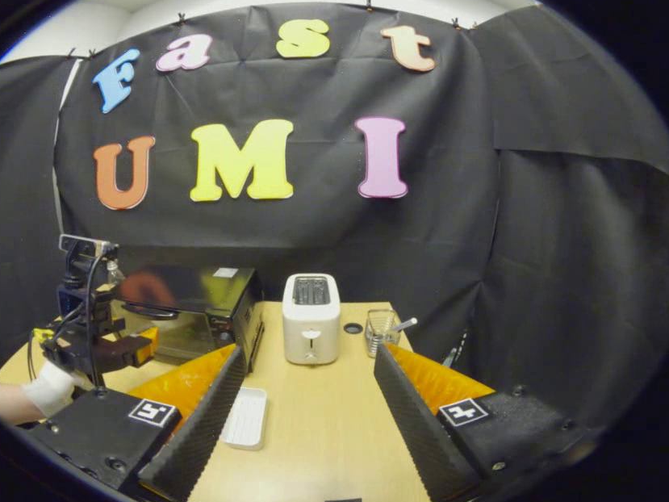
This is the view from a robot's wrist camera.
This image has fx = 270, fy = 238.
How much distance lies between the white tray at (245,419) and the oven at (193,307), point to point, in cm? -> about 25.5 cm
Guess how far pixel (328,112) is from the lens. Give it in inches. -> about 27.6 in
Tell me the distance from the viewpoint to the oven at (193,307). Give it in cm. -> about 40.3 cm
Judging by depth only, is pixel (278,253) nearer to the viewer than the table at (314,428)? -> no
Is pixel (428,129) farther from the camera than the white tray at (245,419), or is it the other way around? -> pixel (428,129)
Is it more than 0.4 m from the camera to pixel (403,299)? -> yes
